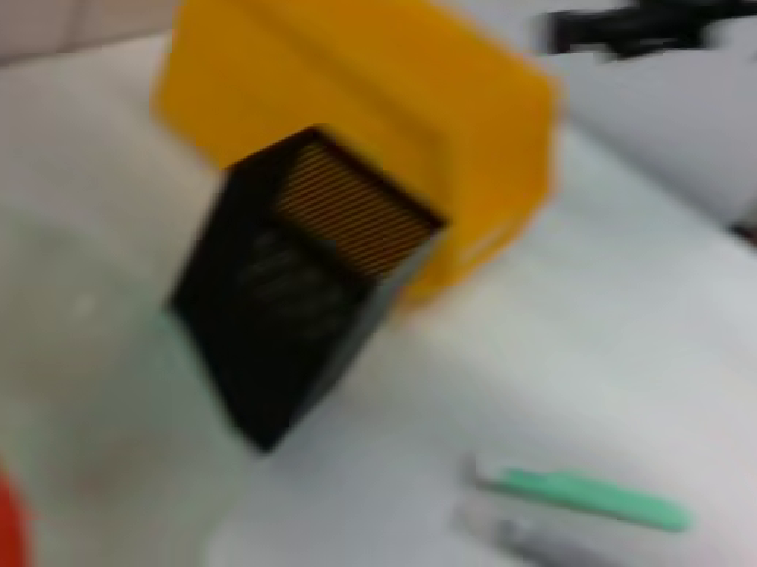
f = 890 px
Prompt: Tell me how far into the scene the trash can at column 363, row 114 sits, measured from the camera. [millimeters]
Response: Estimated at 434 millimeters.

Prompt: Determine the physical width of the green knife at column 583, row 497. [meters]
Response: 0.017 meters, roughly.

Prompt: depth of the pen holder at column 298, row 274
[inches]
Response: 12.9 inches from the camera.

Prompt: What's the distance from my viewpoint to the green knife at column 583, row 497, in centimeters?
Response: Approximately 42.2 centimeters.

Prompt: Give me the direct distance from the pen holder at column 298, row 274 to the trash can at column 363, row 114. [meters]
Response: 0.133 meters

